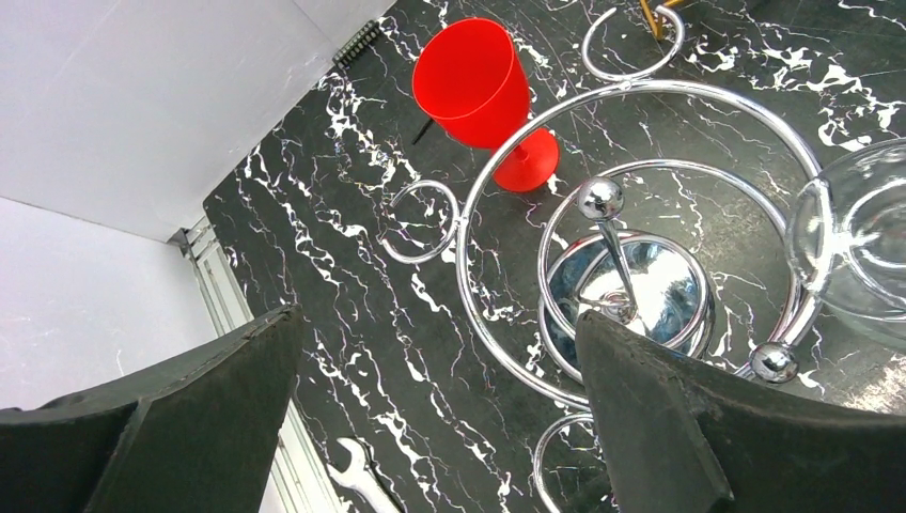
Would the gripper have to move left or right to meet the red goblet at (470, 84)? Use a full sentence. With respect to the fingers, the red goblet at (470, 84) is located on the right.
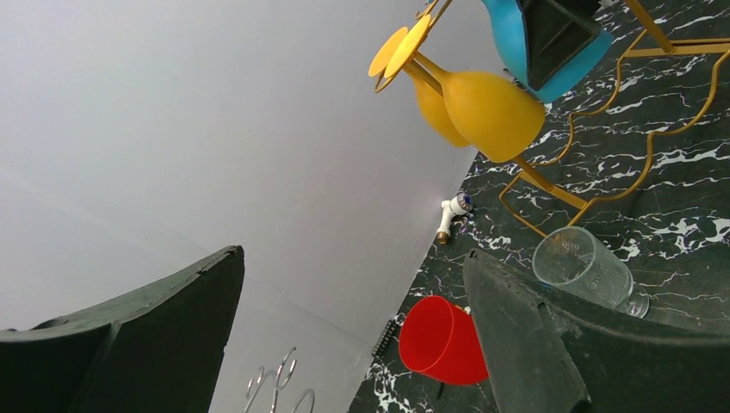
Would the gripper have to move left or right to meet the red cup at (424, 340)? Use a full sentence. With respect to the fingers, the red cup at (424, 340) is located on the right.
